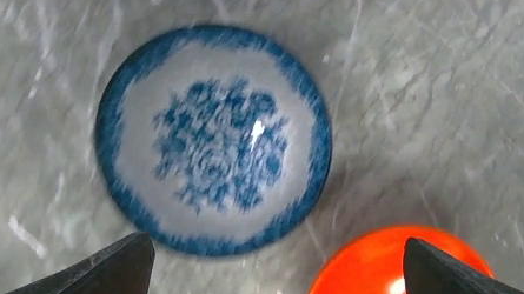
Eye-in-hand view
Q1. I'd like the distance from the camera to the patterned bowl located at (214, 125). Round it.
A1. Somewhere near 0.28m.

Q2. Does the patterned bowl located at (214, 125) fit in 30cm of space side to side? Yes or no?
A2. yes

